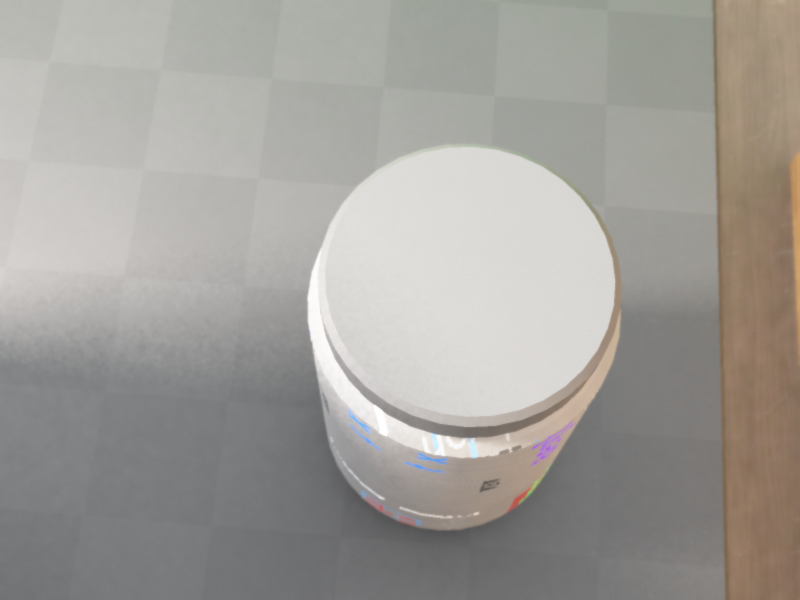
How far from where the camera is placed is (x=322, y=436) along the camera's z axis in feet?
1.345

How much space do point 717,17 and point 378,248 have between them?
101.0 centimetres

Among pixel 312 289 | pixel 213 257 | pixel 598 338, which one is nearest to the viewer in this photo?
pixel 598 338

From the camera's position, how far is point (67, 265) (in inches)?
16.97

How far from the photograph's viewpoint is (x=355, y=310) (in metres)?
0.284

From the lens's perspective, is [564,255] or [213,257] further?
[213,257]

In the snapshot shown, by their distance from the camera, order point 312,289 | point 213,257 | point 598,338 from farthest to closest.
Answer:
1. point 213,257
2. point 312,289
3. point 598,338

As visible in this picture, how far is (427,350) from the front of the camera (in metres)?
0.281

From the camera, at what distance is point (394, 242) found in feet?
0.953

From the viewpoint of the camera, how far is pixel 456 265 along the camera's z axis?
289mm

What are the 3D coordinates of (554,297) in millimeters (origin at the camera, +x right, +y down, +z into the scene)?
(38, -1, 286)

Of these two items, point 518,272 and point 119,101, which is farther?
point 119,101

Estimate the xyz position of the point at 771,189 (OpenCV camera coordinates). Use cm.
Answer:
(36.2, -10.8, 113.2)

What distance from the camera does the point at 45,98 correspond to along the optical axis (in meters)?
0.456

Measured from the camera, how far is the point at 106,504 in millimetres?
400

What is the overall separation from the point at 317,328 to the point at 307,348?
121 millimetres

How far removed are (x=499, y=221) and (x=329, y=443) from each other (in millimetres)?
137

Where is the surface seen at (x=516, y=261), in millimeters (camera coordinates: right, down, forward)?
(29, -10, 289)

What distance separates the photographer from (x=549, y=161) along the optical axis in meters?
0.450

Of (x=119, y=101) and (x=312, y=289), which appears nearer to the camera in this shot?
(x=312, y=289)

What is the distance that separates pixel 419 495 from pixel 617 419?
0.102 meters

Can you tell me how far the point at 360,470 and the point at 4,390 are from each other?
0.468ft

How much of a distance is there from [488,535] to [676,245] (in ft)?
0.432
